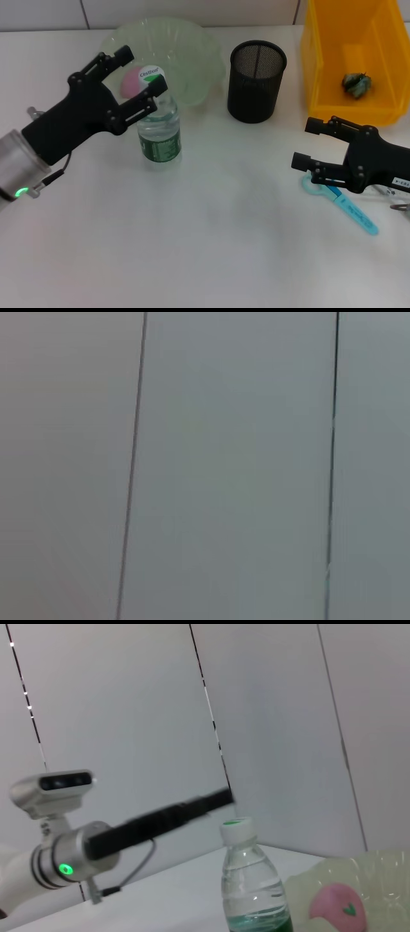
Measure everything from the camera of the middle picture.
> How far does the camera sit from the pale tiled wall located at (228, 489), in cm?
73.2 centimetres
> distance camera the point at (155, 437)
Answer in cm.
69.2 centimetres
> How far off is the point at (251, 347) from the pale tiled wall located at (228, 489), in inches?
6.7 inches
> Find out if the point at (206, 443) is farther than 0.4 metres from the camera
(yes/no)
yes
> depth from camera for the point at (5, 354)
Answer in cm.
62.0 centimetres
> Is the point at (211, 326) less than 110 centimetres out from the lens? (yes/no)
yes
